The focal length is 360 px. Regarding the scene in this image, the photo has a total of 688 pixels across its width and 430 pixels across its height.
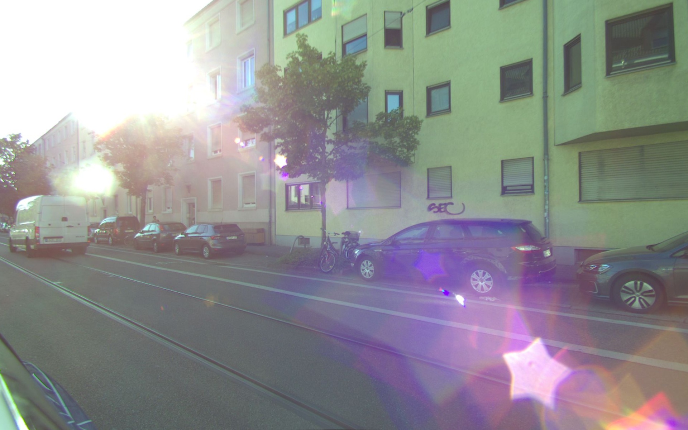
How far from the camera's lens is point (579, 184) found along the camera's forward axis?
366 inches

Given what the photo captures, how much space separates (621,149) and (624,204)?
1318 millimetres

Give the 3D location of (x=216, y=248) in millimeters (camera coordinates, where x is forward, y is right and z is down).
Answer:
(14312, -4877, 1342)

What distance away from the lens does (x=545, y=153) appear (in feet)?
32.2

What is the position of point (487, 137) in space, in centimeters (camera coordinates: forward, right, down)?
(1082, 449, -226)

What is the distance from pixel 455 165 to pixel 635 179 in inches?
178

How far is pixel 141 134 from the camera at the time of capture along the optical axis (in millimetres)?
24420

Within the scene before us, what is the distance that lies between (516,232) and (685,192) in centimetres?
471

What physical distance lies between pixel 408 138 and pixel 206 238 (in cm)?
921

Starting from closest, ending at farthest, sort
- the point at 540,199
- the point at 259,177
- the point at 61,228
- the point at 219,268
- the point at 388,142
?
the point at 540,199 < the point at 219,268 < the point at 388,142 < the point at 61,228 < the point at 259,177

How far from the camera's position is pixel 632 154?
8625 millimetres

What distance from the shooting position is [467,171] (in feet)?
36.8

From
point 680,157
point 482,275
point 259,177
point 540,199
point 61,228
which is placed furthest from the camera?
point 259,177

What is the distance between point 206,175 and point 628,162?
20136mm

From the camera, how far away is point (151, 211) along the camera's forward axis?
28053 mm

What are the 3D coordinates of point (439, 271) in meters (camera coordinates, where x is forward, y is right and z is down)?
(7.67, 2.16, 1.21)

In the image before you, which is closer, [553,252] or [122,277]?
[553,252]

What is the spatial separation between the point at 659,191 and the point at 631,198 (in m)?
0.52

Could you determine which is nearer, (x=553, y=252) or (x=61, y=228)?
(x=553, y=252)

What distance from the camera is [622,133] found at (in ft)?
27.9

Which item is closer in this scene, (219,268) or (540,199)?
(540,199)

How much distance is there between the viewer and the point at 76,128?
41489mm

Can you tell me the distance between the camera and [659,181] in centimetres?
832
